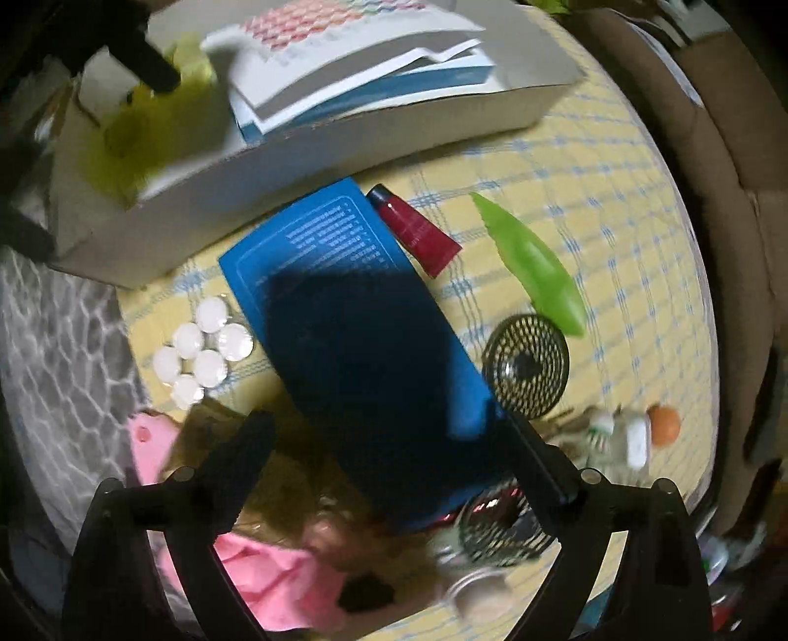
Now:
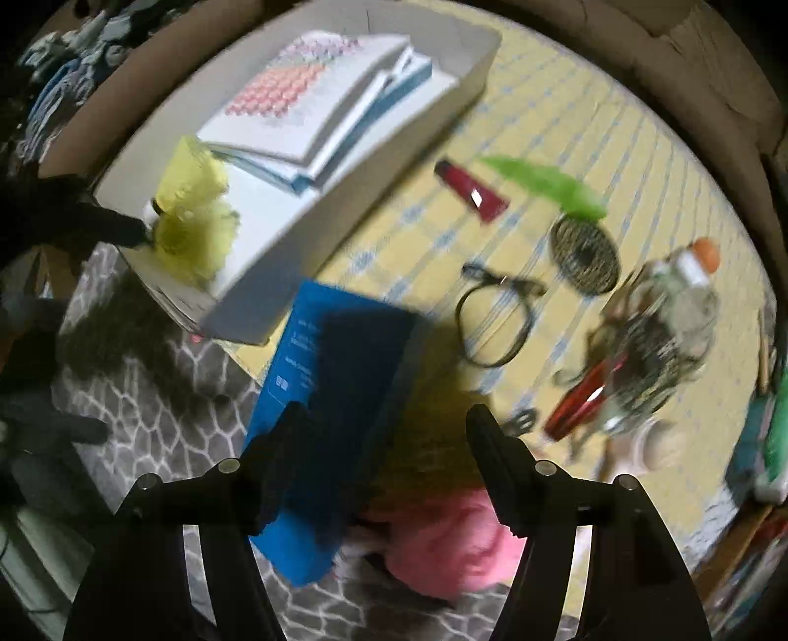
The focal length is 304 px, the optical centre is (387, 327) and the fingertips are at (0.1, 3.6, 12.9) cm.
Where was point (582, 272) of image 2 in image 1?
[513, 383]
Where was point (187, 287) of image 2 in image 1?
[105, 199]
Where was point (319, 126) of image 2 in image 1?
[301, 75]
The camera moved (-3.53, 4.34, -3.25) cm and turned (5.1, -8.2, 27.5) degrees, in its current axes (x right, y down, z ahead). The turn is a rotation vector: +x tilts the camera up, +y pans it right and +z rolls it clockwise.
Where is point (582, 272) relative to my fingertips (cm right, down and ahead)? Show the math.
Same point in image 1: (513, 383)
Lens distortion: too large to triangulate
Estimated depth ~ 18.1 cm
Right of the camera ~ 13.9 cm
Down from the camera ~ -3.9 cm
Offset = (right, down, depth) - fingertips = (13.9, -3.9, 18.1) - (0.1, 3.6, 12.9) = (13.8, -7.5, 5.2) cm
Between the fingers? no
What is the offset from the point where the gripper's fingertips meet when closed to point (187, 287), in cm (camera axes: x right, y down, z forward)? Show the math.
Same point in image 1: (105, 199)
Lens distortion: too large to triangulate
Estimated depth ~ 16.5 cm
Right of the camera ~ -12.9 cm
Down from the camera ~ -2.6 cm
Offset = (right, down, depth) - fingertips = (-12.9, -2.6, 16.5) - (0.1, 3.6, 12.9) = (-13.0, -6.2, 3.6) cm
Between the fingers? no
